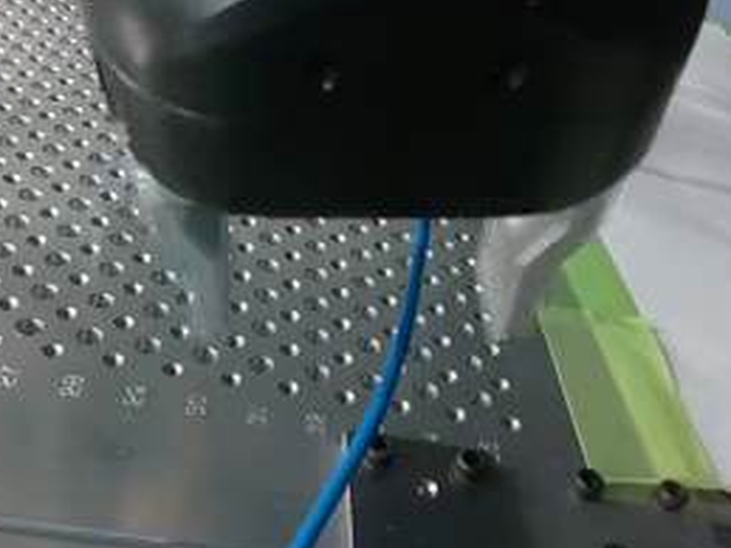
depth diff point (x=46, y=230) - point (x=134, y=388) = 55 millimetres
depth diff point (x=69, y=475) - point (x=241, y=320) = -74 millimetres
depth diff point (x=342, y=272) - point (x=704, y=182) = -198 millimetres
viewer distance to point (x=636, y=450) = 311 millimetres
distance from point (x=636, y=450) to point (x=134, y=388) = 176 millimetres
